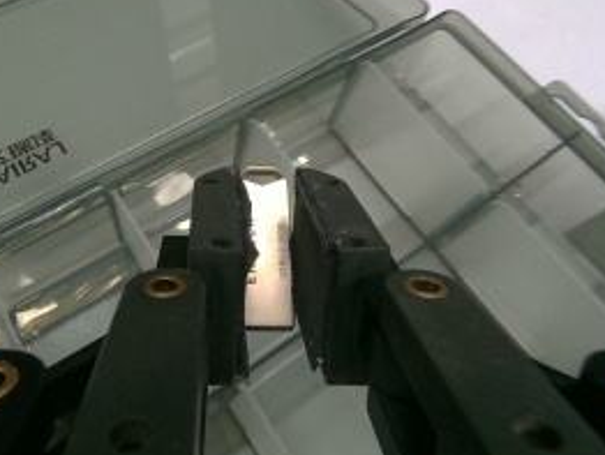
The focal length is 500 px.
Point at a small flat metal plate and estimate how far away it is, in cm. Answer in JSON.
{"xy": [269, 250], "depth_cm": 9.8}
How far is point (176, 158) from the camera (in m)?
0.154
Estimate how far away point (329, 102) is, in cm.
19.3
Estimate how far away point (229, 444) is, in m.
0.155
